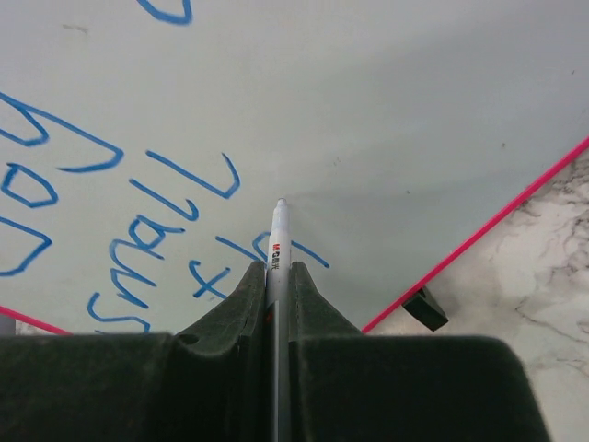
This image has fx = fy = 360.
The white marker at <280, 241> and the surface at <11, 201>: how much farther off is the second one, in cm? Just the number. -> 3.0
The surface at <485, 65> and the surface at <449, 273>: how much farther off is the second one, in cm? Just the number. -> 8.0
The surface at <473, 82> and the surface at <558, 288>: how much farther off is the second one, in cm? Just the number. -> 4.4
Along the viewing direction, how far away is the surface at <471, 151>, in cm? Just the number. -> 18.6
How far are the surface at <447, 155> and the white marker at <280, 241> from each other, in cm? Just the number. -> 10.1
The surface at <449, 273> and the surface at <473, 82>: distance, in cm? Just the number. -> 12.8
Guess how far the surface at <447, 155> is from the lens. Give it in cm. Just the number. -> 18.6
